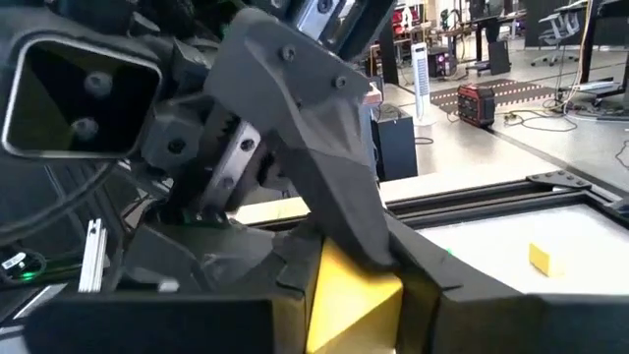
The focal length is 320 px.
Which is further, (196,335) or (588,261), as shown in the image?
(588,261)

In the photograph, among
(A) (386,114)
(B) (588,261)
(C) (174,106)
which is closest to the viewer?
(C) (174,106)

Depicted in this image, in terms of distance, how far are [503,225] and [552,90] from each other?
4073mm

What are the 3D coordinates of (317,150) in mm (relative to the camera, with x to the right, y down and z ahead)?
(1, -8, 98)

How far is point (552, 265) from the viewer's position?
356mm

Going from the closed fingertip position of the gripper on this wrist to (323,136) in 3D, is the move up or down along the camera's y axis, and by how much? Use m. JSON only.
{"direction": "up", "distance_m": 0.032}

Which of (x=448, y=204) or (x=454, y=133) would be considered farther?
(x=454, y=133)

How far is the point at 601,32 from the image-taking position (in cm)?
315.7

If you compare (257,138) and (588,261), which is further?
(588,261)

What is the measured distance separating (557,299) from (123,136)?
13.3 cm

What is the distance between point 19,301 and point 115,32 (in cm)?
63.5

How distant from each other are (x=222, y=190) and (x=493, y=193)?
513mm

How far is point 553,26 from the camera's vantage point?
3.643m

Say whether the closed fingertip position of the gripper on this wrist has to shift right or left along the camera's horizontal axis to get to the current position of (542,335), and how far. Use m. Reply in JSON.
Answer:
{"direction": "right", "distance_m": 0.016}

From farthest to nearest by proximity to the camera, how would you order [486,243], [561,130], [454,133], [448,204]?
[454,133]
[561,130]
[448,204]
[486,243]

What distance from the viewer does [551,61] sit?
3.936 meters

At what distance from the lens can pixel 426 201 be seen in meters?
0.538

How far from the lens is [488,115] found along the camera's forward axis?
132.06 inches

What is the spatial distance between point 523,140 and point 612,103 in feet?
3.688

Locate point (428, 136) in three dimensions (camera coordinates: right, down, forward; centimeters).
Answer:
(122.7, -43.6, 340.9)

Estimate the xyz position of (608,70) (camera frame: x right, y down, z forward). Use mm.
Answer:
(3249, -1176, 3495)

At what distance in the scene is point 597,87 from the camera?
3.255 meters

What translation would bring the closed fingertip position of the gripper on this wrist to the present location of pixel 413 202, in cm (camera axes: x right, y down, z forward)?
(15.8, 2.4, 43.3)

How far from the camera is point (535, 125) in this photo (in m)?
3.105

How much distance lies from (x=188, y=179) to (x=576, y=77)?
461.3 cm

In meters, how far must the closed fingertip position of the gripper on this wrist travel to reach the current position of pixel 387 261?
0.028

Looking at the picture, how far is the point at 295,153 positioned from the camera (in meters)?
0.100
